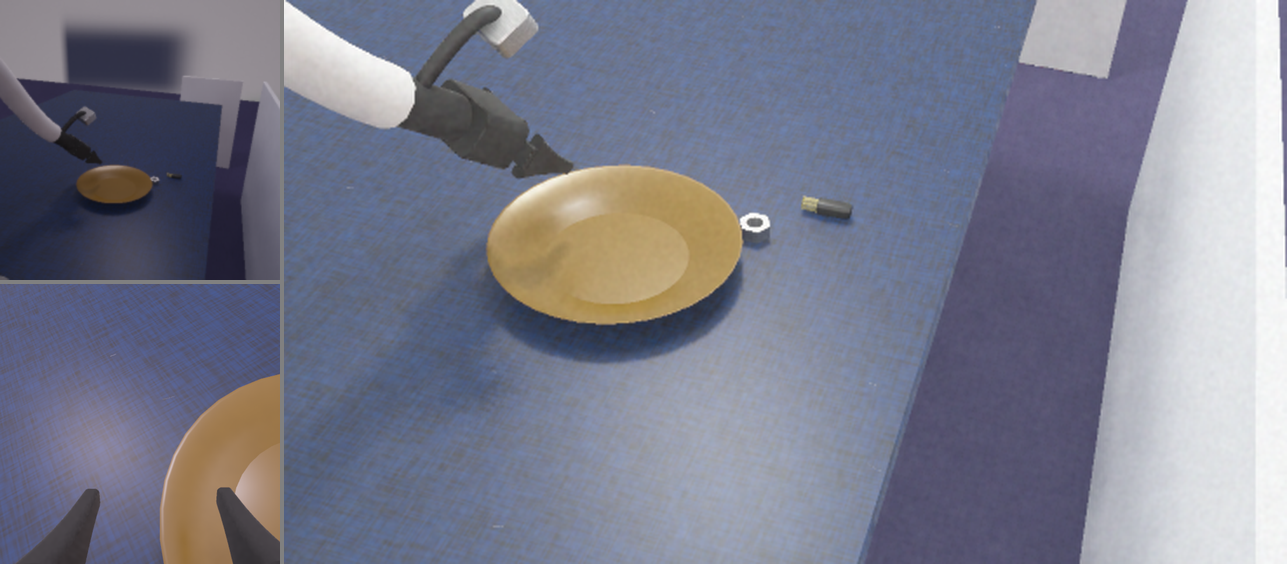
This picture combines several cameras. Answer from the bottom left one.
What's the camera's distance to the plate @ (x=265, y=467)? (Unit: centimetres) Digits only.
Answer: 19.8
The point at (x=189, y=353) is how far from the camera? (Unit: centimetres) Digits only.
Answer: 27.6
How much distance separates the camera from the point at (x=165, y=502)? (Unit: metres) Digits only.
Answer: 0.182
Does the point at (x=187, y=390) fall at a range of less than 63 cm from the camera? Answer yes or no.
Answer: Yes
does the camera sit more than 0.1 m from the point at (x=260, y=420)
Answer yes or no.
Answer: Yes
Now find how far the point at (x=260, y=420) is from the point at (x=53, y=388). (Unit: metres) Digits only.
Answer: 0.208
